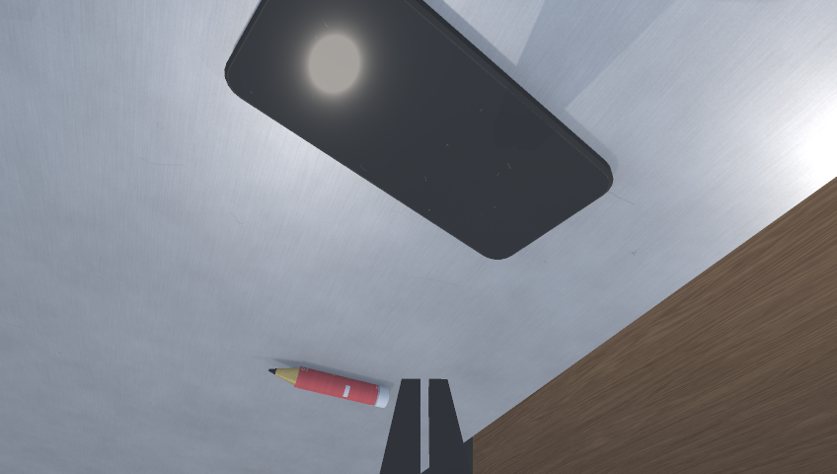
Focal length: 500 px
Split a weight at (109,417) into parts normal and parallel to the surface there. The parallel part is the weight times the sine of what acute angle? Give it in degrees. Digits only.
0
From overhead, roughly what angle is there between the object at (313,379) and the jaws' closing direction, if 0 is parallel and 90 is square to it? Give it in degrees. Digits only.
20
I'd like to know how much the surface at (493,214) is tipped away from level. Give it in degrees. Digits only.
0
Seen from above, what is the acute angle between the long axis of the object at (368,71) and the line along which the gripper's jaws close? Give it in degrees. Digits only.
39
